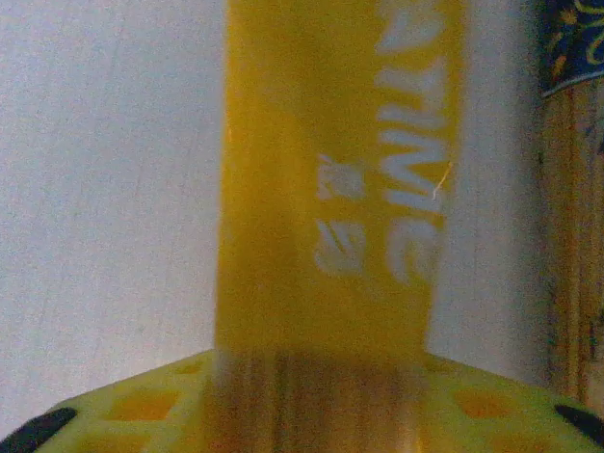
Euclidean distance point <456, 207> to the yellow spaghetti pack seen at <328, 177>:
5 centimeters
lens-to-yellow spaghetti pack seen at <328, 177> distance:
13 centimeters
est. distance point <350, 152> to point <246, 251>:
5 centimeters
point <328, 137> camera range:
14 centimeters
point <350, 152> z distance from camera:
14 centimeters
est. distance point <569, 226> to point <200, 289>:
12 centimeters
